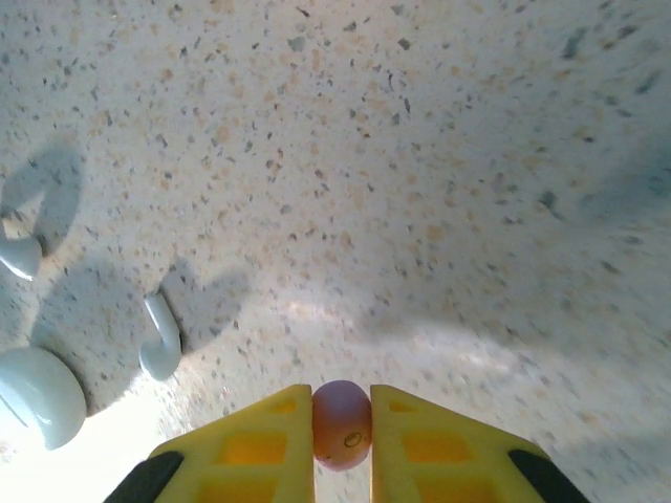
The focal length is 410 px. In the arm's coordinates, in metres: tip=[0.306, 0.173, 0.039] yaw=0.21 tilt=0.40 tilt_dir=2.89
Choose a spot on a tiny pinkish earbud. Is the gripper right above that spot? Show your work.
Tiny pinkish earbud: pixel (342, 424)
Going straight down, the gripper lands at: (343, 408)
Error right in the picture ≈ 0.002 m
Error up in the picture ≈ 0.001 m
Picture right, in the arm's axes = (cos(yaw), sin(yaw)) = (cos(0.21), sin(0.21)) = (0.978, 0.208)
Picture up, in the arm's axes = (-sin(yaw), cos(yaw)) = (-0.208, 0.978)
Move = error right · picture right + error up · picture up = 0.002 · (0.978, 0.208) + 0.001 · (-0.208, 0.978) = (0.002, 0.001) m
Target = tip + move = (0.306, 0.173) + (0.002, 0.001) = (0.308, 0.174) m
Length of the move = √(0.002² + 0.001²) = 0.002 m
Lined up (within 0.02 m)? 0.002 < 0.02, so yes
